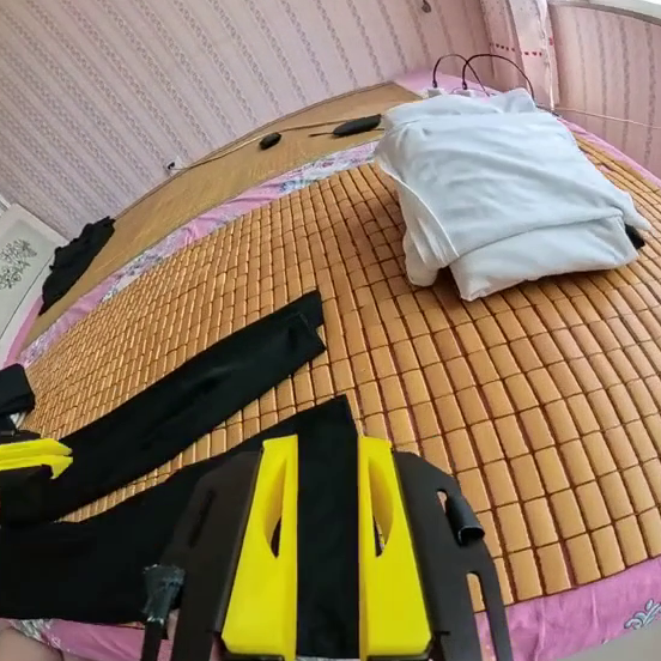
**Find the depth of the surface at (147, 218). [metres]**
1.127 m

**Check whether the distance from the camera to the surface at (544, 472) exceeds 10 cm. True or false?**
True

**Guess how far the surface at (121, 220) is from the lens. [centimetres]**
136.3 cm

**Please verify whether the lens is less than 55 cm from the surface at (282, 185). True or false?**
False

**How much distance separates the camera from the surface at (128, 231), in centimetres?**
115.3 cm

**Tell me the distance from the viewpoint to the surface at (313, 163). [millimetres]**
790 mm

